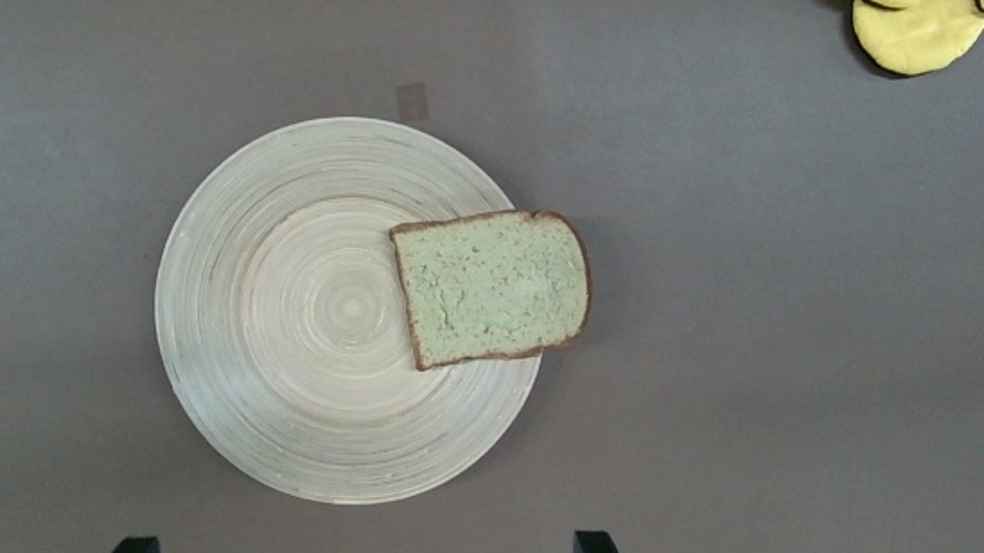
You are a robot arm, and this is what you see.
> After a horizontal flip of this photo, the gripper would be on which side of the brown crust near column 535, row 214: left or right?
right
> If I flick the plate near column 279, row 307 sideways toward whichever left-or-right border of the image is farthest, does it go left or right?
right
